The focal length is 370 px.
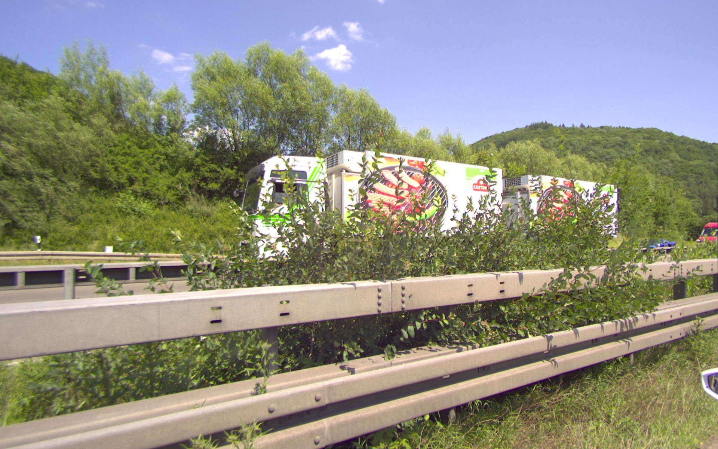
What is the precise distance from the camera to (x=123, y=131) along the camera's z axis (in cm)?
2383

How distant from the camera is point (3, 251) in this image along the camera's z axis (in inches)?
545

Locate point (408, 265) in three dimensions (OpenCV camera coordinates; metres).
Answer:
(0.36, 0.28, 2.85)

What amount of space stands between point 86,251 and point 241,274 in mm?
15475

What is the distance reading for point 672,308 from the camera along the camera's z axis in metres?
3.71

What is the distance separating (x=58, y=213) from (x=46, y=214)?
1.46 feet

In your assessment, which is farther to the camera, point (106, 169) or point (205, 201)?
point (205, 201)

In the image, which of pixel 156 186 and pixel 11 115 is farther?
pixel 156 186

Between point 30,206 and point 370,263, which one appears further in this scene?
point 30,206

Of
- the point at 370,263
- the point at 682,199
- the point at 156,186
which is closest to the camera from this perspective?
the point at 370,263

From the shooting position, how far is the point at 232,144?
26.8 meters

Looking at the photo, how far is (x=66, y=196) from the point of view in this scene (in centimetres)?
1963

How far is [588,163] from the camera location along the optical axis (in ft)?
165

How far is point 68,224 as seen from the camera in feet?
59.8

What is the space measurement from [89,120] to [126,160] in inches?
145

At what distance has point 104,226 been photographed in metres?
18.8

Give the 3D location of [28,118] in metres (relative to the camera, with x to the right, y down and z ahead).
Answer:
(-16.01, -5.02, 17.71)

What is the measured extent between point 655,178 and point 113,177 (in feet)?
215

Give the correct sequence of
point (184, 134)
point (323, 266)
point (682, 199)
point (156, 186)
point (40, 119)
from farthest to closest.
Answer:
1. point (682, 199)
2. point (184, 134)
3. point (156, 186)
4. point (40, 119)
5. point (323, 266)

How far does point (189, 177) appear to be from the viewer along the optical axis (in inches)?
879

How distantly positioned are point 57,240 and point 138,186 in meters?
5.47

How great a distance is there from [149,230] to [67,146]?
237 inches

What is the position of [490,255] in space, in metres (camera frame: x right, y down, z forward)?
(1.04, 0.22, 2.97)
